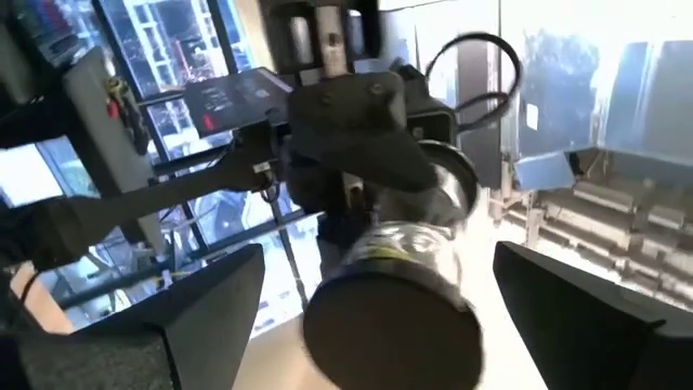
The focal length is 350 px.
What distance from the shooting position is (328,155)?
5.82 inches

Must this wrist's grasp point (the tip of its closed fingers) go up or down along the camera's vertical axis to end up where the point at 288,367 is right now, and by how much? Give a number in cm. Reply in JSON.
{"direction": "down", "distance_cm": 22.1}

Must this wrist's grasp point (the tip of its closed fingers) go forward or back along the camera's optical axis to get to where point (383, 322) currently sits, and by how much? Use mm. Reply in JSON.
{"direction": "back", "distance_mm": 27}

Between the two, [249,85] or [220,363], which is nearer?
[220,363]

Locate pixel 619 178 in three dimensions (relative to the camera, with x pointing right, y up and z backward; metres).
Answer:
(1.561, 0.097, -2.027)

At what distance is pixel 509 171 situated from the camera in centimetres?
214.7

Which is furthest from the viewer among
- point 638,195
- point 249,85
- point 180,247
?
point 180,247

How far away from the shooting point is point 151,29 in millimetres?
2980

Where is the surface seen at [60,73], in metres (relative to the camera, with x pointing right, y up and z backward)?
(-0.635, 0.263, -0.747)

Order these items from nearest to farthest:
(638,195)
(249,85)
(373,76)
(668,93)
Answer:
(373,76)
(249,85)
(668,93)
(638,195)

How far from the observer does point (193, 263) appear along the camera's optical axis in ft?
9.477

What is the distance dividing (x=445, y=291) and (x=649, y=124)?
79.17 inches

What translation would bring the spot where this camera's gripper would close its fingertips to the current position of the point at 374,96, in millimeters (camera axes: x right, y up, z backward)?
(-1, 64, -53)

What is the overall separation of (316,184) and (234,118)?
0.815 m

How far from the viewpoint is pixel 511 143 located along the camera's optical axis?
205.7 centimetres

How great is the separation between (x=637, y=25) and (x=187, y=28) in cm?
317.5

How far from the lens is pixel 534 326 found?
0.289 feet

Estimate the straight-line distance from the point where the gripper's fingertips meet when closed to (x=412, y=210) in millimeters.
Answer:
25

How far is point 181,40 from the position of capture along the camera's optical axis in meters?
3.056

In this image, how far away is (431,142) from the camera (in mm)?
161

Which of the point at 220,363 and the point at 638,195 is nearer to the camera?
the point at 220,363

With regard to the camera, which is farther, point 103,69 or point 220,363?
point 103,69

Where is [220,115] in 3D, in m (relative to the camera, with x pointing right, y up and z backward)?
(-0.362, 0.216, -0.949)

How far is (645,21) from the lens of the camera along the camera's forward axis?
4.744ft

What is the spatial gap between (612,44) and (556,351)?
6.536 feet

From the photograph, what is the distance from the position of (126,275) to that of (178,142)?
1.377 metres

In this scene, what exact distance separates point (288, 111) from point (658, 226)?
2.395 m
